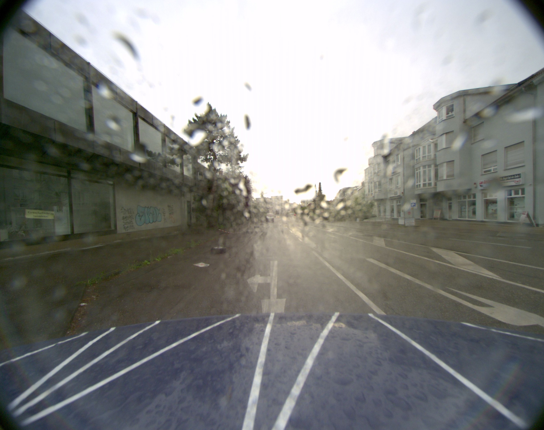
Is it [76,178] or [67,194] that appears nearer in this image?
[67,194]

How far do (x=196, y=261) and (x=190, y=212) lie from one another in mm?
12862

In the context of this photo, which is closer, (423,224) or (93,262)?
(93,262)

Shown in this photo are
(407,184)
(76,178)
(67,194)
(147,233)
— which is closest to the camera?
(67,194)

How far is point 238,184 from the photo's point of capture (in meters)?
30.1

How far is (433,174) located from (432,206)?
14.8ft

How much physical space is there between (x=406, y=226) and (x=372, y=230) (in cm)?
386

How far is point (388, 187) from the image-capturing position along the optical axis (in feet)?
94.6

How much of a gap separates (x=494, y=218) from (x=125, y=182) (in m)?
27.4

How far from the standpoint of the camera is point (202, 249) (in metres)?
9.81

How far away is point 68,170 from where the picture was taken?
24.6ft

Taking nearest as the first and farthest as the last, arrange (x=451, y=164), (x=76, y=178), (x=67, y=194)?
(x=67, y=194), (x=76, y=178), (x=451, y=164)

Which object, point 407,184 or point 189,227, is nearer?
point 189,227

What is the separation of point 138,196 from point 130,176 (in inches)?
93.8

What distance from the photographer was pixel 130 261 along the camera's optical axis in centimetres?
671

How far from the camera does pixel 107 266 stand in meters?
5.99

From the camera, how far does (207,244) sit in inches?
444

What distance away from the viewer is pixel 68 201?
770 centimetres

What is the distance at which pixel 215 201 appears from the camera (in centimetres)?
2111

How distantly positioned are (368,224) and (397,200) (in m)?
5.77

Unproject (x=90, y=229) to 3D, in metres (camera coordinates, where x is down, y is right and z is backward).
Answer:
(0.68, -9.91, -10.37)

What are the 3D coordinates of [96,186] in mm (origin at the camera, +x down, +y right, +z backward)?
(-1704, -9985, -10795)

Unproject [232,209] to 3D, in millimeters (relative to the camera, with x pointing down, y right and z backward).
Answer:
(-970, -5146, -24185)
